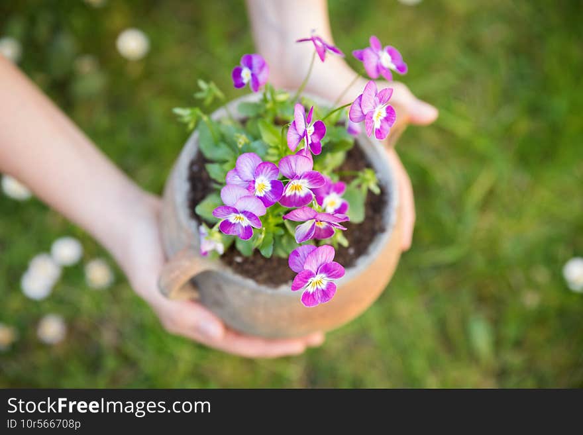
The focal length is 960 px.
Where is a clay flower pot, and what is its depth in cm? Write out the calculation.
Pixel: (263, 298)
Edges: (165, 253), (396, 265)
Span in the image = √((396 − 165)² + (265 − 253)²) = 231 px
Real span ≈ 14.0 cm
Depth = focal length × real span ÷ span in the image = 960 × 14.0 ÷ 231 = 58.2 cm
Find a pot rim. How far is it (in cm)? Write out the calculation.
Pixel: (247, 282)
Edges: (173, 189), (396, 210)
Span in the image = √((396 − 173)² + (210 − 189)²) = 224 px
Real span ≈ 13.4 cm
Depth = focal length × real span ÷ span in the image = 960 × 13.4 ÷ 224 = 57.4 cm
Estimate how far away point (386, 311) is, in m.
0.822
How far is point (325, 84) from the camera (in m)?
0.650
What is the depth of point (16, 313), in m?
0.808
